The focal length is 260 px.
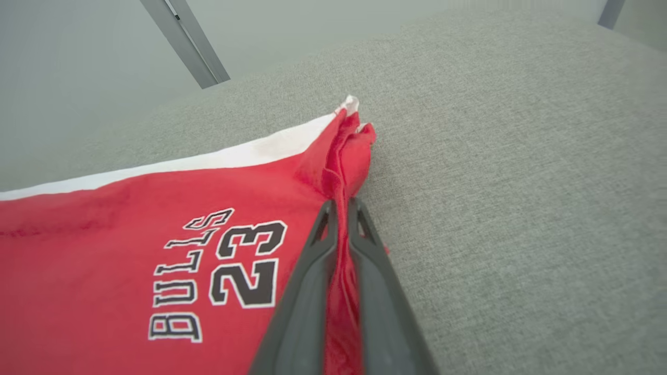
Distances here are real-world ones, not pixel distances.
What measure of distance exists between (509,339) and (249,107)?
0.255 metres

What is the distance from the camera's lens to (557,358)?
3.74 inches

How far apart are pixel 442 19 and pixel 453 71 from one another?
0.120 m

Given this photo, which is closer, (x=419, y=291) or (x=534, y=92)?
(x=419, y=291)

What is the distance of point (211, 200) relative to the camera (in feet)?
0.475

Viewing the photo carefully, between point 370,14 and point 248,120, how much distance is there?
0.467 metres

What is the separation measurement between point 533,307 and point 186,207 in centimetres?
17.8

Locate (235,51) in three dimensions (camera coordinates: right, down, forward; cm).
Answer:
(-21.2, -29.9, 56.1)

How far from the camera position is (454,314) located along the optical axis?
110mm

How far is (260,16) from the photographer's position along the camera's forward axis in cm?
51.8

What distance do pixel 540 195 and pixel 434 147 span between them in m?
0.062

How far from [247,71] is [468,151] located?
57.5 centimetres

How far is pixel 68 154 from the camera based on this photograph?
0.952 feet

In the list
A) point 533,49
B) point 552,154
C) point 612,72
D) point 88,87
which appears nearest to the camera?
point 552,154

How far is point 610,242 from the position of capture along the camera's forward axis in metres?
0.114

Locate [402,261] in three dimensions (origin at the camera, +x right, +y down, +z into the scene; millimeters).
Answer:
(35, 37, 128)

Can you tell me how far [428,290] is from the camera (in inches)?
4.64

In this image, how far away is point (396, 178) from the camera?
157 mm

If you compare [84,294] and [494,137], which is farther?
[494,137]

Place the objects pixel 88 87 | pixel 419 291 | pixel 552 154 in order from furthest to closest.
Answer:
pixel 88 87 > pixel 552 154 > pixel 419 291

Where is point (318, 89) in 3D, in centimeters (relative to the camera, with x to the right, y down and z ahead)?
(-1.3, -9.1, 24.0)

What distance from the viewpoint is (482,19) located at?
0.882 ft
